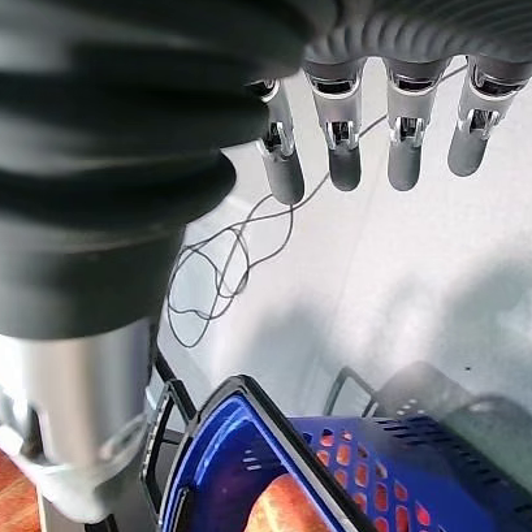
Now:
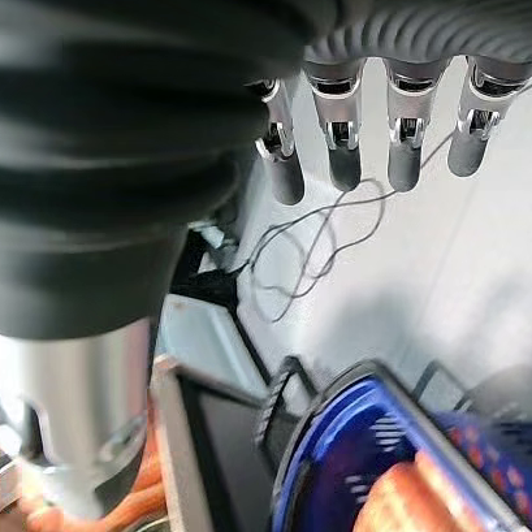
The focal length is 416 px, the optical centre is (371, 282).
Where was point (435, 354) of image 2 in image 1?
[345, 361]
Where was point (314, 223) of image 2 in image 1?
[227, 240]
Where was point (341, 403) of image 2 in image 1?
[214, 424]
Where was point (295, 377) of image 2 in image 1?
[175, 403]
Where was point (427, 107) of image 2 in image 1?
on the gripper
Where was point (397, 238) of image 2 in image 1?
[303, 251]
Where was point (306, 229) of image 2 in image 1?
[219, 247]
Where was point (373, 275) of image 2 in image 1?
[284, 288]
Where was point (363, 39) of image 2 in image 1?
on the gripper
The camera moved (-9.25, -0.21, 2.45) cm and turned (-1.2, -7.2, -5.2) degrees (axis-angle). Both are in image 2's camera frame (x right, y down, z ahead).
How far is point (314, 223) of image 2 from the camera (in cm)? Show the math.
Same point in image 1: (227, 240)
Lens distortion: small
With the camera's turn undone = (227, 240) rotated by (1.2, 7.2, 5.2) degrees = (288, 223)
Parallax in x = 288 - 314 = -26 px
Pixels from centre = 288 - 371 = -83 px
Depth = (focal length * move right - pixels from centre * move ahead) / parallax = (416 * (-9.25) - (-83) * 2.45) / (-26) = (-3848 - (-203.35)) / (-26) = -3644.65 / (-26) = 140.2 cm
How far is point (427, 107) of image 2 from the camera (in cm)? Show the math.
Same point in image 1: it moves with the camera, so can't triangulate
Depth by eye ≈ 14.2 cm
